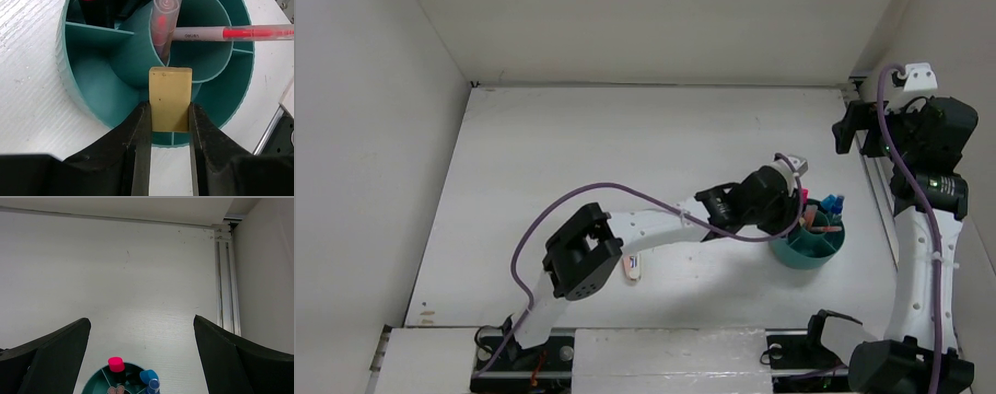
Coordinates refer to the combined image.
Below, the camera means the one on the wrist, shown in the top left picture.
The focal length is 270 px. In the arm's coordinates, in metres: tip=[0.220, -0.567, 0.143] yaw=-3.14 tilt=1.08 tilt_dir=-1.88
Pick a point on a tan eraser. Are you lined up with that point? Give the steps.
Tan eraser: at (171, 95)
Where the gripper would land if lowered vertically: (172, 107)
Gap right in the image ≈ -0.005 m
Gap up in the image ≈ 0.006 m
Image right, in the arm's axes = (cos(yaw), sin(yaw)) = (cos(-3.14), sin(-3.14)) = (-1.000, -0.002)
Image up, in the arm's axes = (-sin(yaw), cos(yaw)) = (0.002, -1.000)
Move = gap right * image right + gap up * image up = -0.005 * (-1.000, -0.002) + 0.006 * (0.002, -1.000) = (0.005, -0.006) m
Goal = tip + move = (0.220, -0.567) + (0.005, -0.006) = (0.225, -0.573) m
Length of the move = sqrt(0.005^2 + (-0.006)^2) = 0.008 m
Lined up (within 0.02 m)? 0.008 < 0.02, so yes
